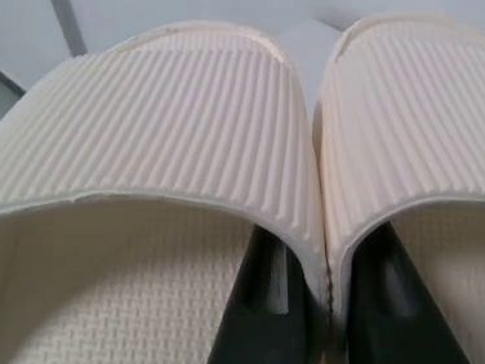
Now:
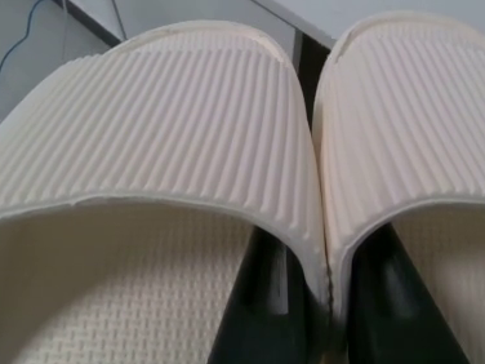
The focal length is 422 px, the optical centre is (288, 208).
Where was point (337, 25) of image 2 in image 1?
hidden
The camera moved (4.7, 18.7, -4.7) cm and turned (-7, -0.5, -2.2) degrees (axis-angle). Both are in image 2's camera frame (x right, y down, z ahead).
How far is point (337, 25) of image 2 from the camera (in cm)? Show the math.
Match in image 1: hidden, so can't triangulate
Estimated depth: about 32.4 cm
